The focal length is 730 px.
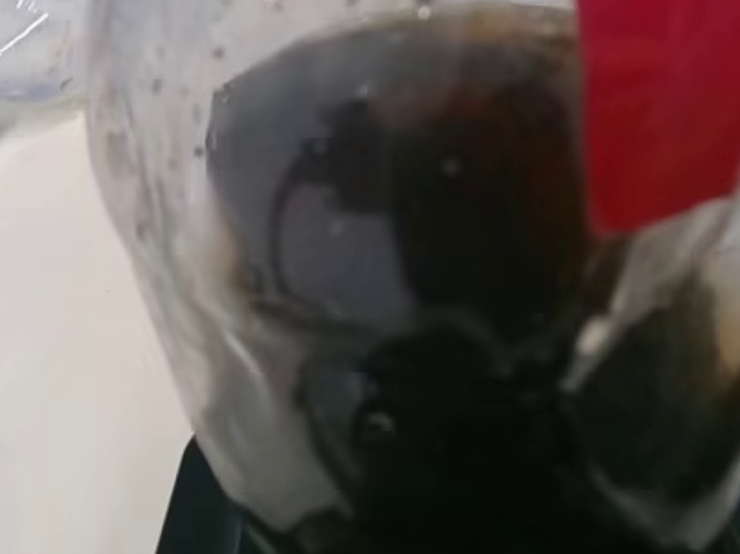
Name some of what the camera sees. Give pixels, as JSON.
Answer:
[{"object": "drink", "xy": [478, 338]}]

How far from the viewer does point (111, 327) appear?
0.191 m

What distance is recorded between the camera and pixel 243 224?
11.8 cm

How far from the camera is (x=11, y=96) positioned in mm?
260

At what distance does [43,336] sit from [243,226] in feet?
0.332

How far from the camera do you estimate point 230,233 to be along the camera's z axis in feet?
0.388

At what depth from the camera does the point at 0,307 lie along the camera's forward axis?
0.658 ft

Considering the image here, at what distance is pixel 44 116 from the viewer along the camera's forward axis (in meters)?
0.274

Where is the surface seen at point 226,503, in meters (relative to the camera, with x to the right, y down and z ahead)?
(-0.012, 0.019, 0.062)

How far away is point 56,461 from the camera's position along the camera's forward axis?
0.534 feet

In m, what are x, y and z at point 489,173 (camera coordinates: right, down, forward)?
(0.019, -0.017, 0.116)

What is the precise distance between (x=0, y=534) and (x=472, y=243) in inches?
4.54

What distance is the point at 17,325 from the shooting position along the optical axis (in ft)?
0.639

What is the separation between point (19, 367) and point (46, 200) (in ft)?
0.237

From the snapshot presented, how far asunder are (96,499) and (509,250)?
0.341ft
